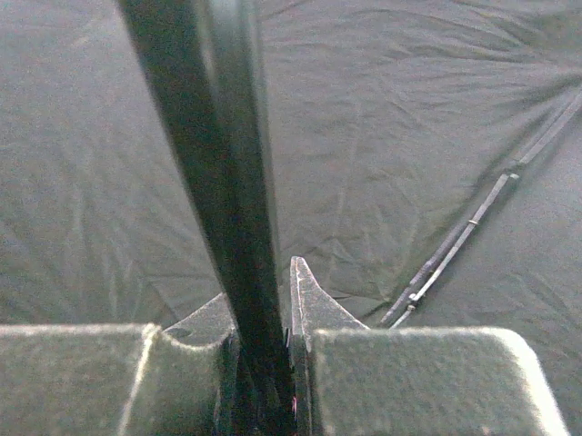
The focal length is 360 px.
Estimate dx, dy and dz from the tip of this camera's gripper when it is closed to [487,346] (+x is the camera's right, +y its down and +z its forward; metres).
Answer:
(0.024, -0.008, -0.116)

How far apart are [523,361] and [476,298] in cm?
24.4

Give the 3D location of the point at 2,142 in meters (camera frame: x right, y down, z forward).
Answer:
(-0.274, -0.073, 0.332)

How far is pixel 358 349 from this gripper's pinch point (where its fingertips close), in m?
0.12

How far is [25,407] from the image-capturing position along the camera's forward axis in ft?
0.10

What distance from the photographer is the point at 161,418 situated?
0.04m

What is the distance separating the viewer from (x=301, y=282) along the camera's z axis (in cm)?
11.4

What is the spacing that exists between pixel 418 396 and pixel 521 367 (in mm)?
10

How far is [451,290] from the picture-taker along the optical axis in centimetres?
25.5

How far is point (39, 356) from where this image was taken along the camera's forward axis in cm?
3.3

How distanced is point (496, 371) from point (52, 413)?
0.04m

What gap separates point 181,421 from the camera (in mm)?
45

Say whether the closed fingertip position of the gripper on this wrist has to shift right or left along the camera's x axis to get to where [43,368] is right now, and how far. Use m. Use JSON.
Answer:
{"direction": "left", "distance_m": 0.017}

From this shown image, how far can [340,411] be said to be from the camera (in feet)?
0.10

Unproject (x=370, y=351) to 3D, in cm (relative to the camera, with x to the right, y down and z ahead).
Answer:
(0.7, 1.2, 3.3)

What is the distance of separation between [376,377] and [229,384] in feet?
0.13

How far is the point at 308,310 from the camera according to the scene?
91 millimetres

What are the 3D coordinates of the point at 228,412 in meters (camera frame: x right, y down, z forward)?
(-0.012, 0.035, 0.064)

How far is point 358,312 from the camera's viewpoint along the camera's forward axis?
26.0 centimetres
